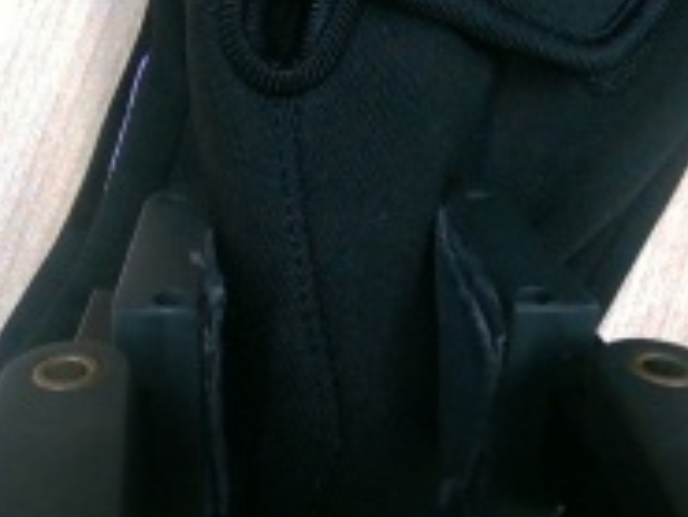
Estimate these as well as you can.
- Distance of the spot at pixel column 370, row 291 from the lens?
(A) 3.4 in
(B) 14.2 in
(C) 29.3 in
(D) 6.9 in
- A
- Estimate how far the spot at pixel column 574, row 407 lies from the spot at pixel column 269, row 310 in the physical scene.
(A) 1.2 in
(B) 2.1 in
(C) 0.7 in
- A
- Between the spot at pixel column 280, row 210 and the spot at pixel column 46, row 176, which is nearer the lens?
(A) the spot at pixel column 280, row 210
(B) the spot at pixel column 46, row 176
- A
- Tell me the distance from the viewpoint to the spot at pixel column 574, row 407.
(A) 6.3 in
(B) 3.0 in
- B
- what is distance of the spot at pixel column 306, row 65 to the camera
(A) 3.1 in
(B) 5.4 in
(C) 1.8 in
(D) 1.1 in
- A
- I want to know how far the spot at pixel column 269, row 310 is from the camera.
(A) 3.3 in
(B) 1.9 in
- A
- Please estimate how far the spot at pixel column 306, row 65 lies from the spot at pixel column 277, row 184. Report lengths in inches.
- 0.5 in.
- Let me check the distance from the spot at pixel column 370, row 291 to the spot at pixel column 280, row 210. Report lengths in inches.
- 0.5 in.
